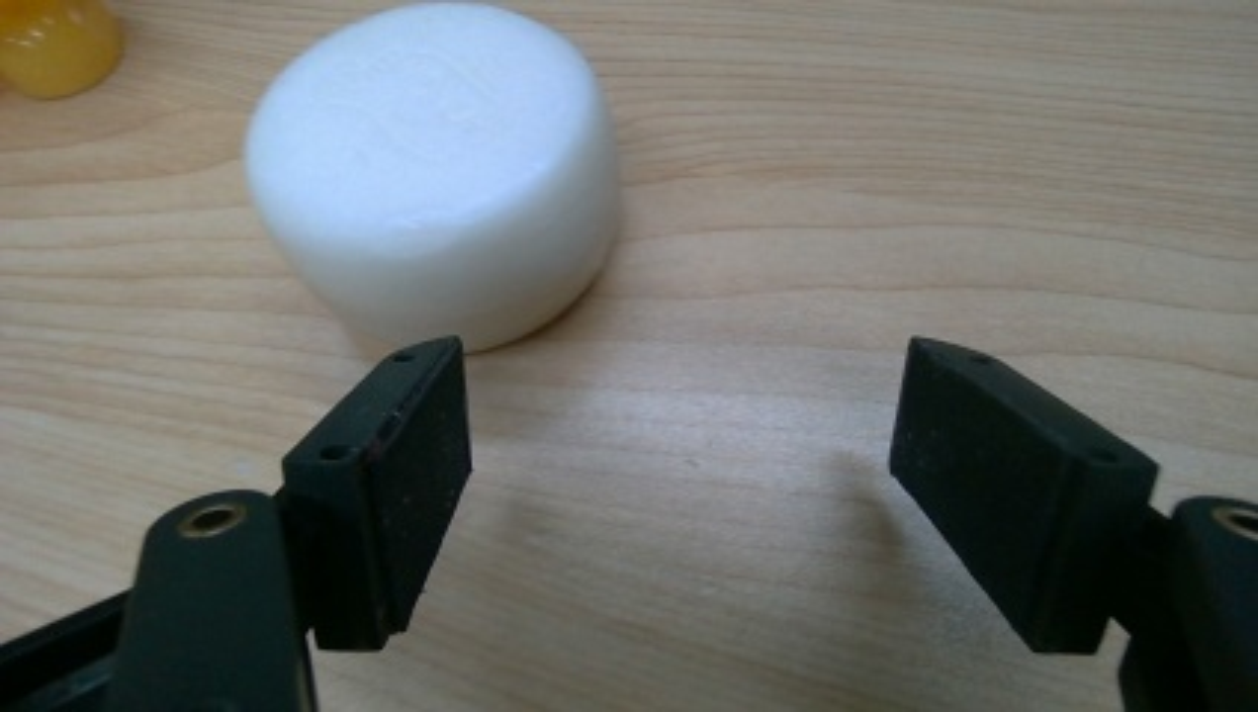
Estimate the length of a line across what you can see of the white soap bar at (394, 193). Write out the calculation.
Actual size ≈ 5.9 cm
Opposite edges: (275, 234), (610, 122)
Size in pixels = √((610 - 275)² + (234 - 122)²) = 353 px
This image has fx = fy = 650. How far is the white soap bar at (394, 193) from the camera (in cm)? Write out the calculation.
Depth = focal length × actual size / size in pixels = 650 × 5.9 / 353 = 10.9 cm
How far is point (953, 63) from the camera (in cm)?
16.1
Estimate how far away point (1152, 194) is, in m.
0.139
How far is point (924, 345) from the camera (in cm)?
8.7
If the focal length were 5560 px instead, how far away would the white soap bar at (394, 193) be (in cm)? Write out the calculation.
Depth = focal length × actual size / size in pixels = 5560 × 5.9 / 353 = 92.9 cm
